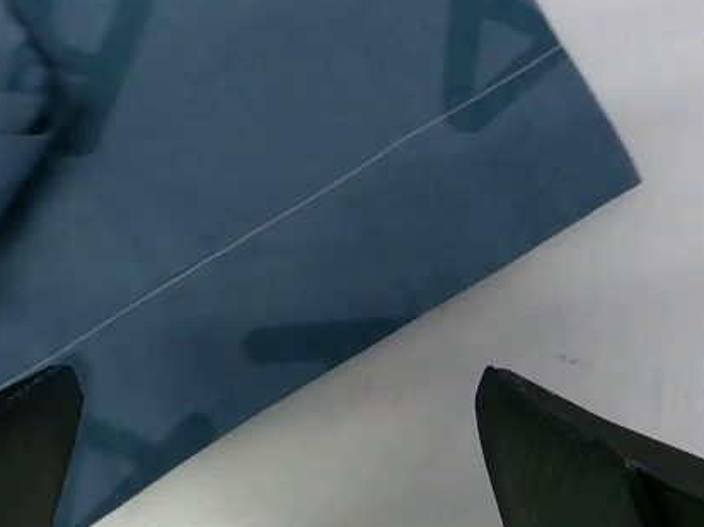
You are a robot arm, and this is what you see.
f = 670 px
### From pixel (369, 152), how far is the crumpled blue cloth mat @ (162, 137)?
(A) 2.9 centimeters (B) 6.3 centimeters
B

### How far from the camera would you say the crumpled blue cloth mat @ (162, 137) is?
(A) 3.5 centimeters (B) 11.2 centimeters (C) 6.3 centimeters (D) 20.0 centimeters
D

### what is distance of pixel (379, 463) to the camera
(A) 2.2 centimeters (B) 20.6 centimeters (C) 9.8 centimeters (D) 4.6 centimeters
B

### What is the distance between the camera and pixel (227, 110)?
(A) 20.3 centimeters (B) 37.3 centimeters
A

